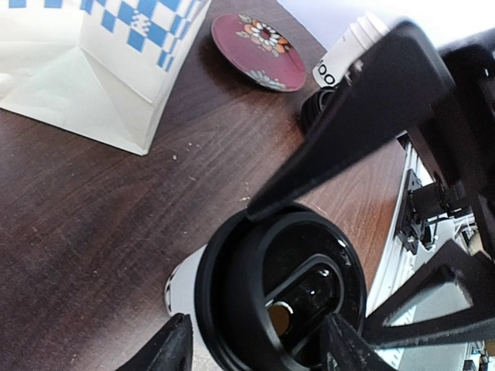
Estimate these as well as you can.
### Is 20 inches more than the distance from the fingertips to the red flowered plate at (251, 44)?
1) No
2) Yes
2

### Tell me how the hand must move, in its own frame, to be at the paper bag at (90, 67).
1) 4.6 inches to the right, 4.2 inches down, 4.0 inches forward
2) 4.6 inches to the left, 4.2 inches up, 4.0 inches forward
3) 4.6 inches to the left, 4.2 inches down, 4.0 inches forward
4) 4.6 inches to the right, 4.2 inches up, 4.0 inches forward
2

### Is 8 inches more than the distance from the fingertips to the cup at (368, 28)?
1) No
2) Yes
1

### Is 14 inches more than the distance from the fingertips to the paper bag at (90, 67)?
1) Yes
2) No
1

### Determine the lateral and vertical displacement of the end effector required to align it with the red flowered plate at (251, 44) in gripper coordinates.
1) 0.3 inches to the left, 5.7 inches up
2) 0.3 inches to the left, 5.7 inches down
1

